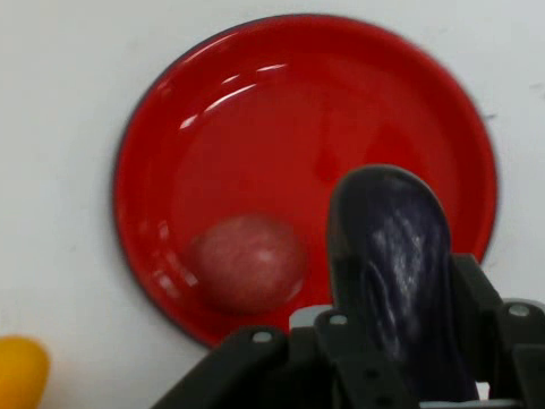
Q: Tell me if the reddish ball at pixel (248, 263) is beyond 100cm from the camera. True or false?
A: false
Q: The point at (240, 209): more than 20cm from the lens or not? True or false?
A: true
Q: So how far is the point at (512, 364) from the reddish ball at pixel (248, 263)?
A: roughly 26.9cm
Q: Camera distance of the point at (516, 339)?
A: roughly 13.4cm
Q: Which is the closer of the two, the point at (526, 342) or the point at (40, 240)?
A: the point at (526, 342)
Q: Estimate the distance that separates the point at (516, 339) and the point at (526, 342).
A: roughly 0.2cm
